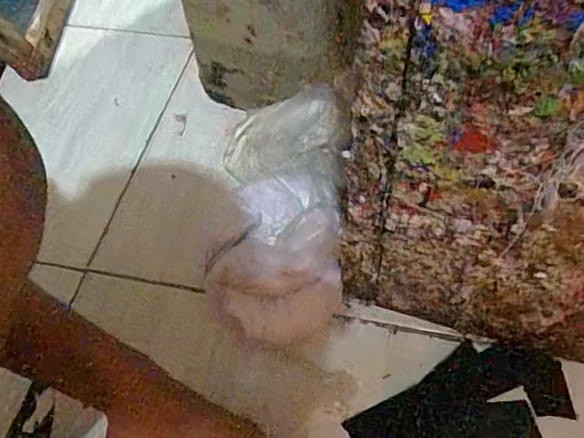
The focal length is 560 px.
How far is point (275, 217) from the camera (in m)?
0.506
